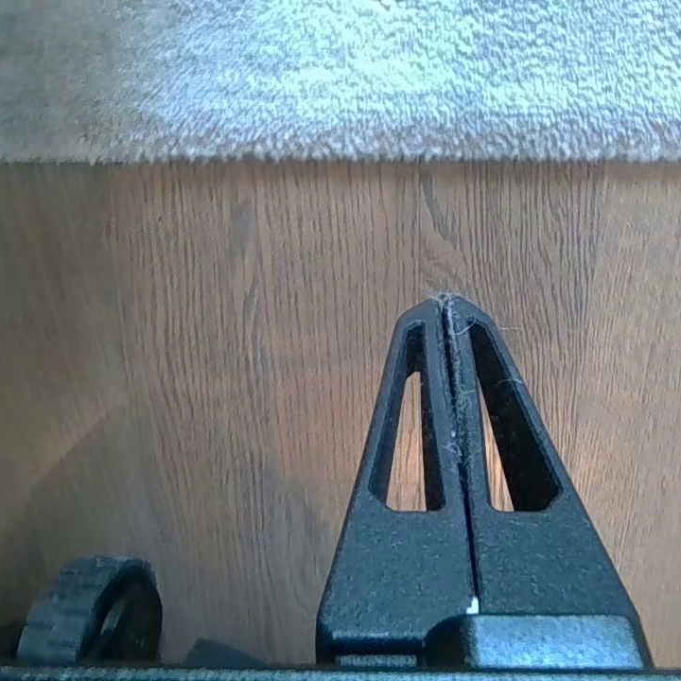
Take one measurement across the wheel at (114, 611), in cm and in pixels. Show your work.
Actual size ≈ 10.9 cm
Edges: (29, 611), (162, 611)
Apparent size = 162 − 29 = 133 px
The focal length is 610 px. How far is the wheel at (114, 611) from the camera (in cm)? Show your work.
Depth = focal length × actual size / apparent size = 610 × 10.9 / 133 = 50.0 cm
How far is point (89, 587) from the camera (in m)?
0.51
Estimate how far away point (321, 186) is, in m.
0.42
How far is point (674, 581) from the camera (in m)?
0.50
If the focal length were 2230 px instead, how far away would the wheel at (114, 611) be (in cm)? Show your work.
Depth = focal length × actual size / apparent size = 2230 × 10.9 / 133 = 182.8 cm
